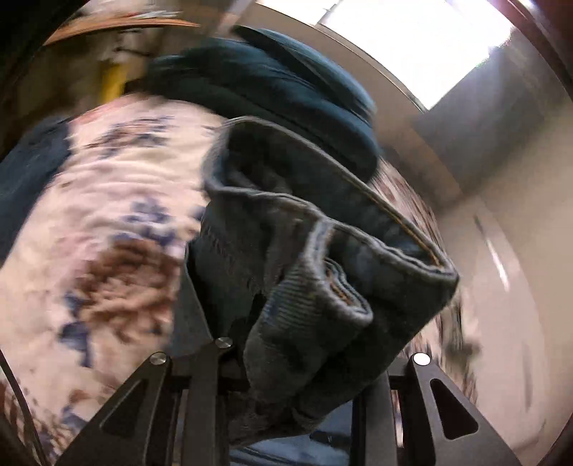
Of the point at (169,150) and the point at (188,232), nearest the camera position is the point at (188,232).
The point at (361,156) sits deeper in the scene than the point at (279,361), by 0.570 metres.
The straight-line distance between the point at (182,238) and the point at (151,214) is 0.067 metres.
